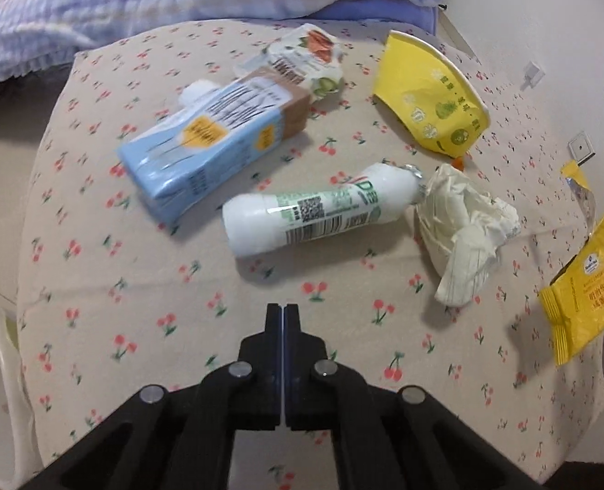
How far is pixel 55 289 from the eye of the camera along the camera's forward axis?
5.10 inches

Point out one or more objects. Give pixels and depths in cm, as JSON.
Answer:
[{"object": "snack packet", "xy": [308, 58], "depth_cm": 19.6}, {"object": "crumpled tissue", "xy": [464, 233], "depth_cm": 13.7}, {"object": "blue drink carton", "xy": [211, 136], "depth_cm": 14.3}, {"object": "white bottle", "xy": [321, 214], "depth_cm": 13.5}, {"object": "cherry-print table", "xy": [147, 321], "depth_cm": 13.4}, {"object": "yellow carton", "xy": [432, 95], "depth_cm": 18.8}]

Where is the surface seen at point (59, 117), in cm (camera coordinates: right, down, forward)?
(-23.7, -12.7, 18.0)

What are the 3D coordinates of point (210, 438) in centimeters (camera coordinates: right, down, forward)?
(-1.8, 4.1, 4.7)

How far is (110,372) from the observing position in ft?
0.390

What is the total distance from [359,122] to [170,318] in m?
0.200

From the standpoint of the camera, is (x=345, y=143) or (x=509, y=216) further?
(x=345, y=143)

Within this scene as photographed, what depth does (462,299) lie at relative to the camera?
0.453 ft

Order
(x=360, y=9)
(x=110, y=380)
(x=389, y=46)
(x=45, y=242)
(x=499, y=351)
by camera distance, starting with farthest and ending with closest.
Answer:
(x=360, y=9), (x=389, y=46), (x=499, y=351), (x=45, y=242), (x=110, y=380)

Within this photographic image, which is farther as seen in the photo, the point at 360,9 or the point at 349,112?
the point at 360,9

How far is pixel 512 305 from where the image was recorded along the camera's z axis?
0.183m

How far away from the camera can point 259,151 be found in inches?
6.60

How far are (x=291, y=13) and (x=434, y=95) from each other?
0.206 m

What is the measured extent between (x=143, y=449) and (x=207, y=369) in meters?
0.097

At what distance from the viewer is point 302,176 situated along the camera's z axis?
0.185 metres

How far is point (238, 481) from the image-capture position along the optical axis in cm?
11.1

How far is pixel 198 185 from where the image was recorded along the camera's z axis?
0.478ft

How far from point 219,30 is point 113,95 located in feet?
0.462
